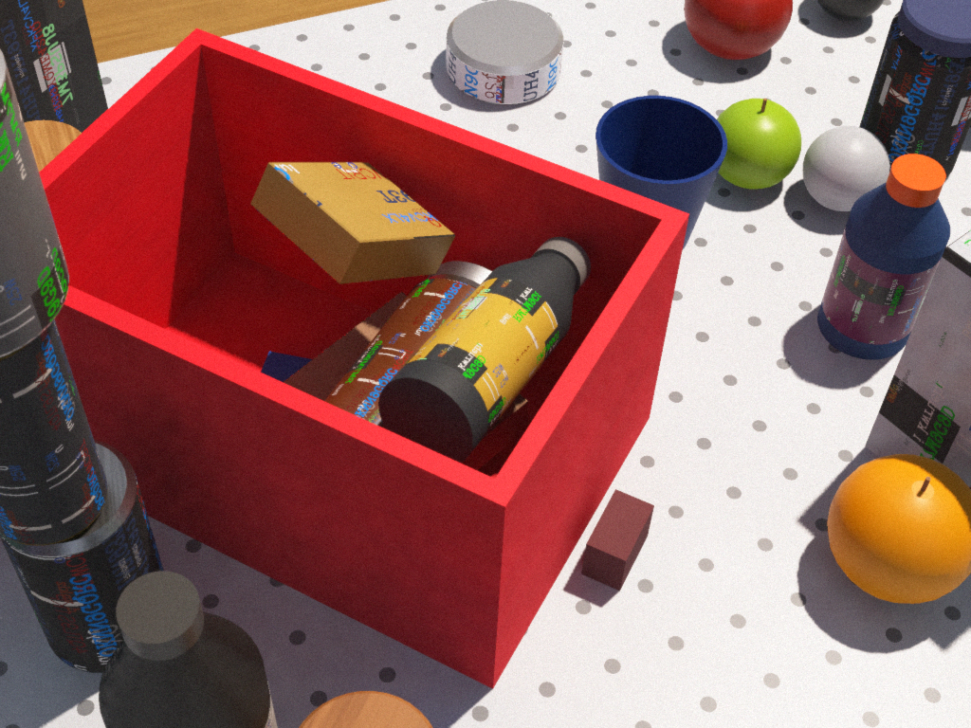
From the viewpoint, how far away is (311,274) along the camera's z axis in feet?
2.87

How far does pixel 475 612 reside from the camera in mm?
663

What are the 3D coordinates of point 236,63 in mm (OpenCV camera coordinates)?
(-138, -166, 767)

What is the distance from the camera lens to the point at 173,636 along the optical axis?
1.635 feet

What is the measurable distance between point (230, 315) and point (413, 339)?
0.687 ft

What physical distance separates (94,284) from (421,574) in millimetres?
258

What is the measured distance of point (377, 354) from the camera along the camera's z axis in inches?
27.36

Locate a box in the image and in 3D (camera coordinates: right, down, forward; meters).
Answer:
(352, 221), at (-0.066, -0.070, 0.684)

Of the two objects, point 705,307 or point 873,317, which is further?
point 705,307

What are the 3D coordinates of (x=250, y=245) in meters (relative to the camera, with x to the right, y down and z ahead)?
(-0.150, -0.076, 0.885)

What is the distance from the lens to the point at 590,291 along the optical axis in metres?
0.76

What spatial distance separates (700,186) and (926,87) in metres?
0.17

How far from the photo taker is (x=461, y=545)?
0.62 metres

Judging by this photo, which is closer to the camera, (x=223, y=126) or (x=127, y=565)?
(x=127, y=565)

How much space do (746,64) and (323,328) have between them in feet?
1.31

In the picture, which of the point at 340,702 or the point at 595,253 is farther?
the point at 595,253

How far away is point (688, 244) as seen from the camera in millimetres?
919

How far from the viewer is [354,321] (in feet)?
2.84

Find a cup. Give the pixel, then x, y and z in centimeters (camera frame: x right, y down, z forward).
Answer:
[662,152], at (11.7, -14.0, 91.3)
